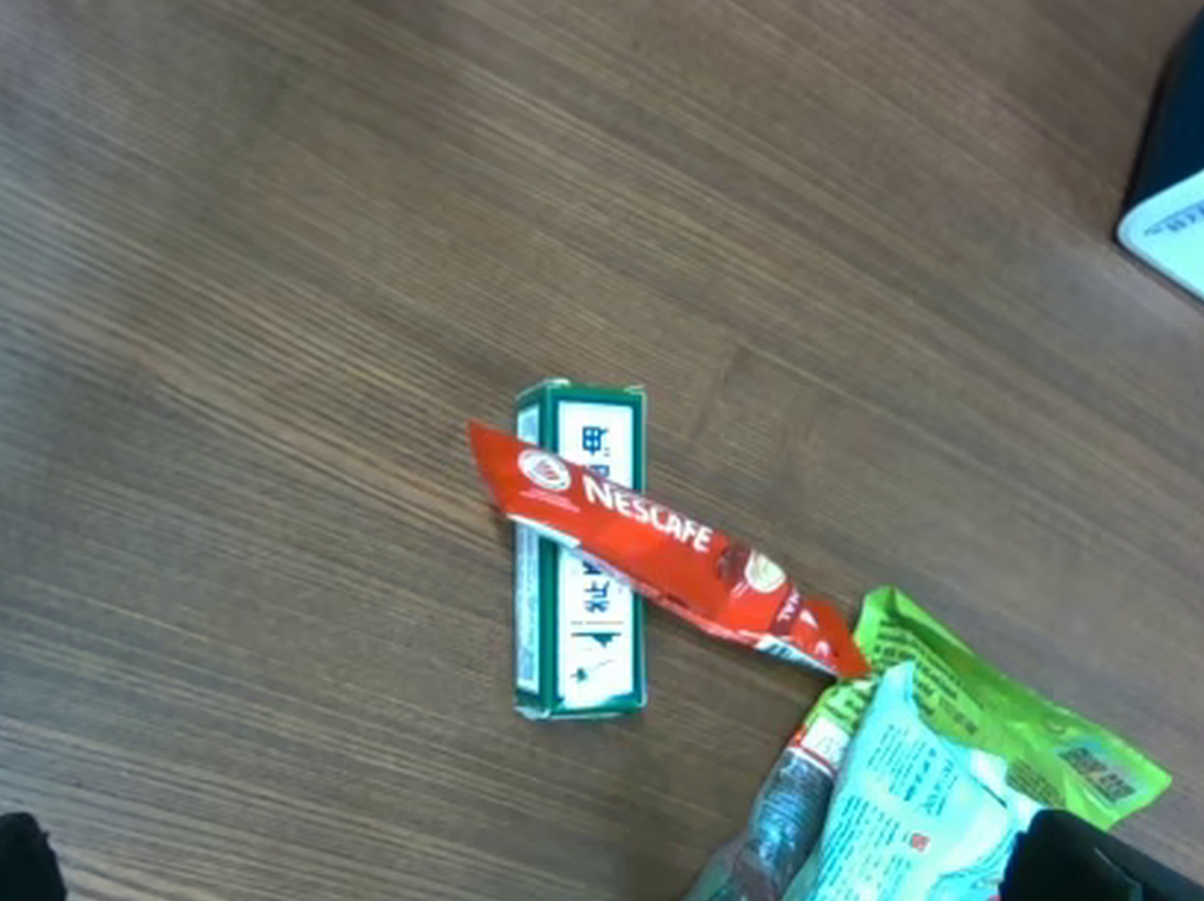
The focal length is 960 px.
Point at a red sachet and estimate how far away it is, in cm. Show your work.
Location: (690, 566)
Edges: (645, 596), (684, 517)
Apparent size = √((684 − 645)² + (596 − 517)²) = 88 px
Real size ≈ 2.7 cm
Depth = focal length × real size ÷ apparent size = 960 × 2.7 ÷ 88 = 29.5 cm
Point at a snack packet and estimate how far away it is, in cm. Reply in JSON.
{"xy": [1081, 772], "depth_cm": 34.1}
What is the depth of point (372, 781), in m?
0.280
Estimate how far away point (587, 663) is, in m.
0.271
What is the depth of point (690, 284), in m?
0.321
